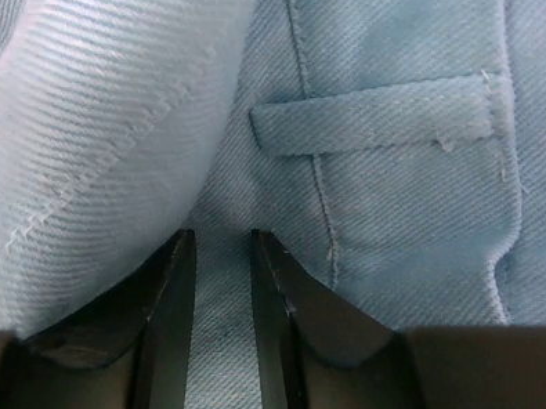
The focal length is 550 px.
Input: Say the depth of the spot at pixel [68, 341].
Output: ~2.9 inches.
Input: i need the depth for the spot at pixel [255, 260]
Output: ~5.1 inches.
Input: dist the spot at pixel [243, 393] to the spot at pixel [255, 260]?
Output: ~1.5 inches.
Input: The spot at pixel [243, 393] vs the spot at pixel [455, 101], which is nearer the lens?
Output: The spot at pixel [455, 101].
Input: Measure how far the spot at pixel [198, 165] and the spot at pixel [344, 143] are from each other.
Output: ~1.4 inches.
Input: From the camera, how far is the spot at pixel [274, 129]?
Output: ~5.1 inches.
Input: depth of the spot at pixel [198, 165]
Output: ~4.6 inches.
